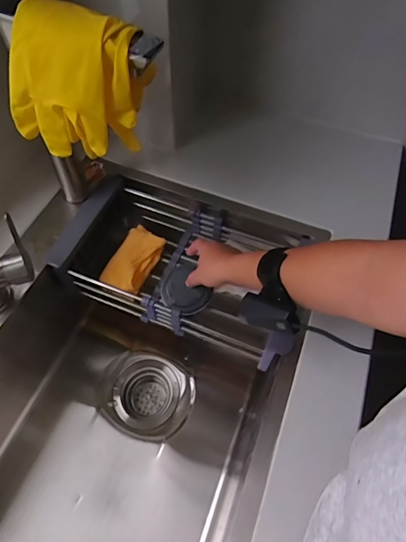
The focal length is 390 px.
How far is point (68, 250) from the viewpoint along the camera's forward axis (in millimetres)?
579

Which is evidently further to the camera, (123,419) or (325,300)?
(123,419)

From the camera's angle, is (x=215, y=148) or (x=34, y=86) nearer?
(x=34, y=86)

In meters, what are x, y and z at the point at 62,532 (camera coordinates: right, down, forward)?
(-0.194, 0.358, 0.572)

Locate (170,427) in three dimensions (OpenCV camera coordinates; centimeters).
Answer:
(-5.2, 25.1, 65.5)

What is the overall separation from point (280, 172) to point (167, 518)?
0.73 m

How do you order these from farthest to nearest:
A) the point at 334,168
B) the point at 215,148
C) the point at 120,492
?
the point at 215,148 → the point at 334,168 → the point at 120,492

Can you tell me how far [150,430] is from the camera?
653 mm

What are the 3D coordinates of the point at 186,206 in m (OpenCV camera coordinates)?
(-0.028, -0.111, 0.653)

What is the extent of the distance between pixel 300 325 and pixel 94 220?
367 millimetres

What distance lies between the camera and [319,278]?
39.9 cm

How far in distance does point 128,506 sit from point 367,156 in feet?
2.45

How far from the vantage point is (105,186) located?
2.128ft

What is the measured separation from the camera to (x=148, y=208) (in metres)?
0.68

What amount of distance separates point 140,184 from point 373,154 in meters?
0.47

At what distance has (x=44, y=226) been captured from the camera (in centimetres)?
61.3

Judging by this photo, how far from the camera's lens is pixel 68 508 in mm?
587

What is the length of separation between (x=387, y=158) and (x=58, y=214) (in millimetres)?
628

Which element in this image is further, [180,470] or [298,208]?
[298,208]

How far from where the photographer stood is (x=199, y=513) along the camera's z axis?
59.9 cm

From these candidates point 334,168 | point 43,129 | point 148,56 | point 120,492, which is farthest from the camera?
point 334,168

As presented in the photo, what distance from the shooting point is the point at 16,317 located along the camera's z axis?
0.80 meters

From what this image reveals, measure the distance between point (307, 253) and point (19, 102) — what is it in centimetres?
35.8
